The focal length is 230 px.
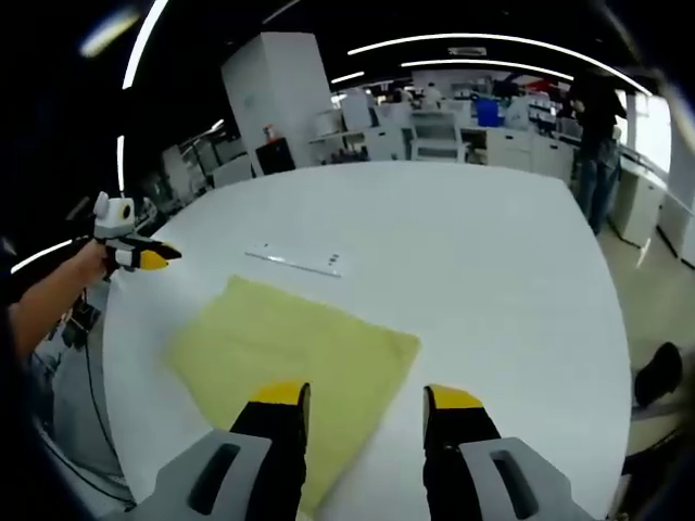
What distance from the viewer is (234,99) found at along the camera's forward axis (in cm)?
214.8

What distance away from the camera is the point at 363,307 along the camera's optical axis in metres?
0.297

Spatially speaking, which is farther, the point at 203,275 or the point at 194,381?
the point at 203,275

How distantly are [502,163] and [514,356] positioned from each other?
6.497ft

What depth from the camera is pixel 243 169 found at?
5.641ft

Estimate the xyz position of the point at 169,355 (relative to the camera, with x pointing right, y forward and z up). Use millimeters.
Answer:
(-338, 289, -140)

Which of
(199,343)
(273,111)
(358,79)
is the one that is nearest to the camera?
(199,343)

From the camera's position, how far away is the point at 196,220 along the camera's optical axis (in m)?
0.911

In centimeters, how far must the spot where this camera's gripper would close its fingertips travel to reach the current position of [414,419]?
10.0

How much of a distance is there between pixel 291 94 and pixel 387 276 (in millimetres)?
2906

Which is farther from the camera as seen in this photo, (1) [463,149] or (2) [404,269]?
(1) [463,149]

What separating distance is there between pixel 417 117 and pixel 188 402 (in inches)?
87.05

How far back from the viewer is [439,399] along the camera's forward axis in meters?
0.082

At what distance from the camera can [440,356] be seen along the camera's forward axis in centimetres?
22.2

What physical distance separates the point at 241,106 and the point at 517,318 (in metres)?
3.585

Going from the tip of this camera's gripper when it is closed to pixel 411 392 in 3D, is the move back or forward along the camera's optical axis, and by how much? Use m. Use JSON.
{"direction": "forward", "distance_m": 0.073}

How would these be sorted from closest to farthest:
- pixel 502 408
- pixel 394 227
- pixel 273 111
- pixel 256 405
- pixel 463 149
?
pixel 256 405, pixel 502 408, pixel 394 227, pixel 463 149, pixel 273 111

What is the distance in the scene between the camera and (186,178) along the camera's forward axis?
3.938 meters

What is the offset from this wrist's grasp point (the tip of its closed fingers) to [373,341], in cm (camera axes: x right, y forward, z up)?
(0.4, 12.5, -1.7)

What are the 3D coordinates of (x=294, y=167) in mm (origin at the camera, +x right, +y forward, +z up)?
(-788, 2501, 1336)

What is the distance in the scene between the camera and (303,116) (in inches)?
89.41

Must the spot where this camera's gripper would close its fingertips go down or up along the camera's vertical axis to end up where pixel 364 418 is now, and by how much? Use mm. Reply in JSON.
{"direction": "down", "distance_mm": 77}

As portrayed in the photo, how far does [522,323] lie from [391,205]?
1.231ft

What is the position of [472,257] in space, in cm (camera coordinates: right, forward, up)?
(17.3, 32.0, 3.0)

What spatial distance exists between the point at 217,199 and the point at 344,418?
1398mm

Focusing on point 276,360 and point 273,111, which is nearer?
point 276,360

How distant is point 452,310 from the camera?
10.29 inches
